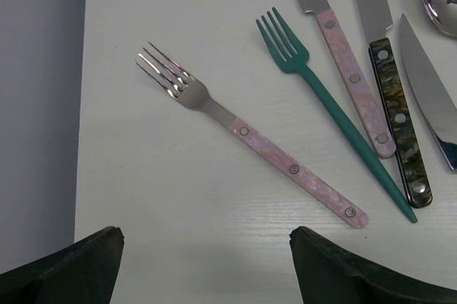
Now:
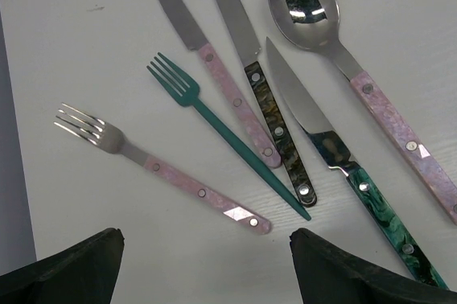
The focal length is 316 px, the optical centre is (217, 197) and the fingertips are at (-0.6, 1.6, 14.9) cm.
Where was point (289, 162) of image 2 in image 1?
[406, 154]
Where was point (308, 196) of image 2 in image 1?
[422, 196]
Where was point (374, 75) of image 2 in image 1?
out of view
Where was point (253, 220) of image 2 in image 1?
[350, 210]
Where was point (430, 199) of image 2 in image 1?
out of view
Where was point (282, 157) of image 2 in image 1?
[398, 147]
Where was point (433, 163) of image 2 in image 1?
out of view
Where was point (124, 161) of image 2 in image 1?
[203, 119]
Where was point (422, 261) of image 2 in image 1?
out of view
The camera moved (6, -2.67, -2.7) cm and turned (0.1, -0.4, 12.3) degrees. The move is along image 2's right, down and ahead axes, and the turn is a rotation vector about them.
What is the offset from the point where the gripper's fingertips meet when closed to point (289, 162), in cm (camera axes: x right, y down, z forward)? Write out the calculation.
Same point in image 1: (406, 154)
Lens distortion: small
With the camera's turn undone = (406, 154) rotated by (-0.1, 0.4, -12.3) degrees = (395, 115)
Shift in x = 395 - 289 = 106 px
Pixels from centre = 395 - 217 = 178 px
Depth = (focal length * move right - pixels from centre * move ahead) / shift = (316 * 6 - 178 * (-2.7)) / 106 = (1896 - (-480.6)) / 106 = 2376.6 / 106 = 22.4 cm
Right of the camera = (x - centre x) * depth / focal length = (289 - 217) * 22.4 / 316 = 5.1 cm
Down from the camera = (y - centre y) * depth / focal length = (162 - 197) * 22.4 / 316 = -2.5 cm
Offset = (right, down, depth) - fingertips = (5.1, -2.5, 22.4) - (-0.6, 1.6, 14.9) = (5.7, -4.1, 7.5) cm
Between the fingers? no
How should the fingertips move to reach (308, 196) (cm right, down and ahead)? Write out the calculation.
Same point in image 1: (422, 196)
Lens distortion: small
With the camera's turn undone = (422, 196) rotated by (-0.1, 0.4, -12.3) degrees = (420, 152)
Shift in x = 420 - 308 = 112 px
Pixels from centre = 420 - 217 = 203 px
Depth = (focal length * move right - pixels from centre * move ahead) / shift = (316 * 6 - 203 * (-2.7)) / 112 = (1896 - (-548.1)) / 112 = 2444.1 / 112 = 21.8 cm
Right of the camera = (x - centre x) * depth / focal length = (308 - 217) * 21.8 / 316 = 6.3 cm
Down from the camera = (y - centre y) * depth / focal length = (196 - 197) * 21.8 / 316 = -0.1 cm
Offset = (right, down, depth) - fingertips = (6.3, -0.1, 21.8) - (-0.6, 1.6, 14.9) = (6.9, -1.7, 6.9) cm
Between the fingers? no
